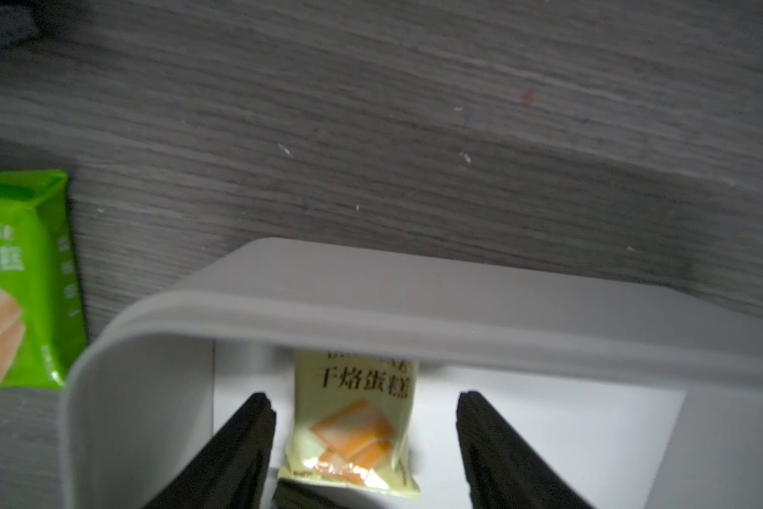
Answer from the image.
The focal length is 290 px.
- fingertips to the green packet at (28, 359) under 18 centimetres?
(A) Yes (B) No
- A
